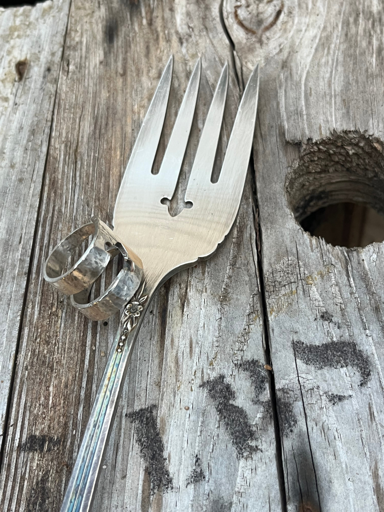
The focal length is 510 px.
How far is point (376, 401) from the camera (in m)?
0.160
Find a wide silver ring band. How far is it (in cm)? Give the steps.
Position in the image: (93, 270)
Edges: (64, 239), (125, 302)
Apparent size = √((125 - 64)² + (302 - 239)²) = 88 px
Actual size ≈ 2.8 cm
Depth = focal length × actual size / apparent size = 510 × 2.8 / 88 = 16.2 cm
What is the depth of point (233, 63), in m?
0.231
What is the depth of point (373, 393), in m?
0.161
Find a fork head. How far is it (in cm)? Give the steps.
Position in the image: (203, 194)
Edges: (148, 286), (226, 65)
Apparent size = √((226 - 148)² + (286 - 65)²) = 234 px
Actual size ≈ 8.9 cm
Depth = focal length × actual size / apparent size = 510 × 8.9 / 234 = 19.4 cm
